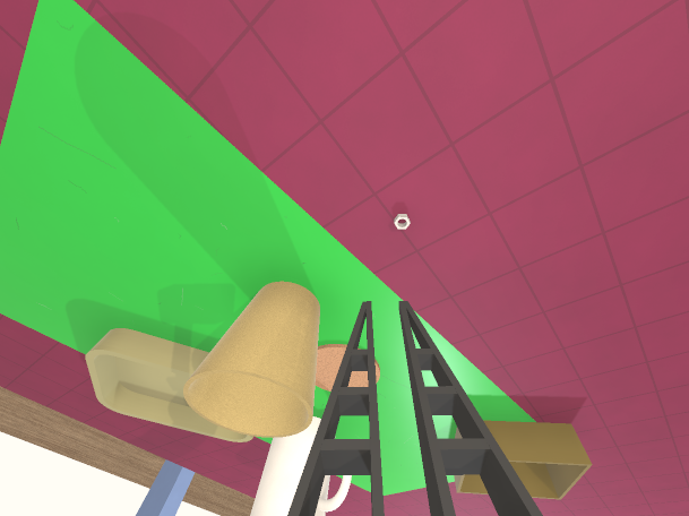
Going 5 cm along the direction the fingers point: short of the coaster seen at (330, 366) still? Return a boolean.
true

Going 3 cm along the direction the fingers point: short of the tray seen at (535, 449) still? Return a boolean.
true

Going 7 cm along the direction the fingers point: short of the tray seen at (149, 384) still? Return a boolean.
true

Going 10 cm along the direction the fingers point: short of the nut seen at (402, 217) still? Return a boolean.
false

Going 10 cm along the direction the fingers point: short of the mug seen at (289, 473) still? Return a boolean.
false

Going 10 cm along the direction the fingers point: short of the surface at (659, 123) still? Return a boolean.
false

